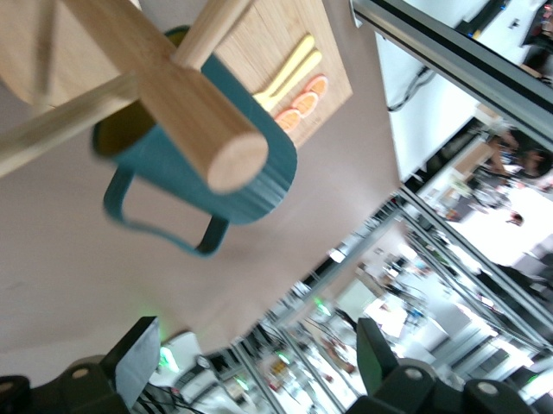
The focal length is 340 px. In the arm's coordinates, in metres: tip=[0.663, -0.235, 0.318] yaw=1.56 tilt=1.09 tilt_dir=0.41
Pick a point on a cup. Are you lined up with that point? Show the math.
Cup: at (259, 185)
Where the gripper would land, going straight down: (43, 43)
Gap right in the image ≈ 0.048 m
Gap up in the image ≈ 0.019 m, ignoring height (the point only appears below the landing spot because of the viewpoint)
Image right, in the arm's axes = (cos(yaw), sin(yaw)) = (cos(1.56), sin(1.56)) = (0.011, 1.000)
Image up, in the arm's axes = (-sin(yaw), cos(yaw)) = (-1.000, 0.011)
Move = gap right * image right + gap up * image up = 0.048 * (0.011, 1.000) + 0.019 * (-1.000, 0.011) = (-0.018, 0.048) m
Target = tip + move = (0.663, -0.235) + (-0.018, 0.048) = (0.645, -0.187) m
Length of the move = sqrt((-0.018)^2 + 0.048^2) = 0.051 m
Lined up (within 0.02 m)? 0.051 >= 0.02, so no
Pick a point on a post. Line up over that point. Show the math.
Post: at (173, 96)
Where the gripper would land, going straight down: (43, 43)
Gap right in the image ≈ 0.018 m
Gap up in the image ≈ 0.098 m, ignoring height (the point only appears below the landing spot because of the viewpoint)
Image right, in the arm's axes = (cos(yaw), sin(yaw)) = (cos(1.56), sin(1.56)) = (0.011, 1.000)
Image up, in the arm's axes = (-sin(yaw), cos(yaw)) = (-1.000, 0.011)
Move = gap right * image right + gap up * image up = 0.018 * (0.011, 1.000) + 0.098 * (-1.000, 0.011) = (-0.098, 0.019) m
Target = tip + move = (0.663, -0.235) + (-0.098, 0.019) = (0.565, -0.216) m
Length of the move = sqrt((-0.098)^2 + 0.019^2) = 0.100 m
Lined up before the move (within 0.02 m)? 0.100 >= 0.02, so no
